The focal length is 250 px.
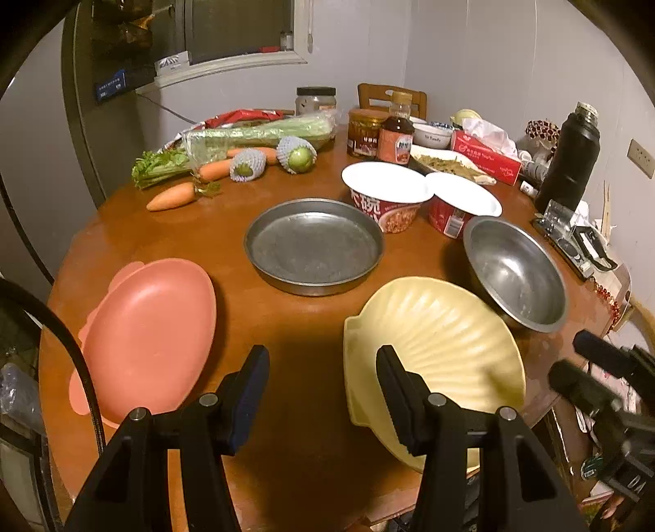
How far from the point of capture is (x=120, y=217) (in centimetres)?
31.4

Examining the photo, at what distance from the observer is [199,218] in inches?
11.76

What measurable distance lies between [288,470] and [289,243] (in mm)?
209

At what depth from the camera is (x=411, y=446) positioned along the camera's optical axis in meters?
0.063

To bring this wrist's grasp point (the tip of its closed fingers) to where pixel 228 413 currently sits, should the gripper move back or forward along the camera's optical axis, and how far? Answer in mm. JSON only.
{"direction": "back", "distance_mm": 61}

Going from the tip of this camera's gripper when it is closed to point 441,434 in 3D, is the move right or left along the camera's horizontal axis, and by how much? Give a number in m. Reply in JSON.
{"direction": "right", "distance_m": 0.034}

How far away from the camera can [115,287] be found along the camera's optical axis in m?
0.176

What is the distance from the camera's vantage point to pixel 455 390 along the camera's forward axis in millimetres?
156

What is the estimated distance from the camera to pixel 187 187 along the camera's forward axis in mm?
307

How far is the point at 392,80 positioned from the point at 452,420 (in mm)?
1710

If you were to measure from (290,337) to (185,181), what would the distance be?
1.251ft

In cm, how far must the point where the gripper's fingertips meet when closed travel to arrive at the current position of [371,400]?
4.6

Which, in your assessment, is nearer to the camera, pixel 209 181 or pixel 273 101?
pixel 209 181

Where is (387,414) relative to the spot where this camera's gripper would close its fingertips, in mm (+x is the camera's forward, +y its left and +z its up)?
(10, -40, -46)

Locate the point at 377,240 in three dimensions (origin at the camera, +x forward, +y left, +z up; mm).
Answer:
(254, -54, 47)

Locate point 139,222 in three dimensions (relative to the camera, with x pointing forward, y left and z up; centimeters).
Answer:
(29.9, 28.5, 9.8)

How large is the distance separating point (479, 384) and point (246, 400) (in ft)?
0.551

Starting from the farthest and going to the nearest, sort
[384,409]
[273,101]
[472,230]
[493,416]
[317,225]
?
[273,101], [317,225], [472,230], [384,409], [493,416]

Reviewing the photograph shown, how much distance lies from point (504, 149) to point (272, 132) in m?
0.515

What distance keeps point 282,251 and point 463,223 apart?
20.9 centimetres

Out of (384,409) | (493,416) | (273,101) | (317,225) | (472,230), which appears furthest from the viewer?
(273,101)

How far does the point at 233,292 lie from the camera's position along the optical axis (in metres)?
0.218

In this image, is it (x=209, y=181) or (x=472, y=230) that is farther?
(x=209, y=181)

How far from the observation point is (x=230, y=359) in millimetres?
175

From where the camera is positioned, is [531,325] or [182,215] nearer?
[531,325]

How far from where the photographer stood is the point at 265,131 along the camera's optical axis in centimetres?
36.9

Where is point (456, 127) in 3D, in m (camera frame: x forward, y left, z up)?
(0.639, -0.444, 0.537)
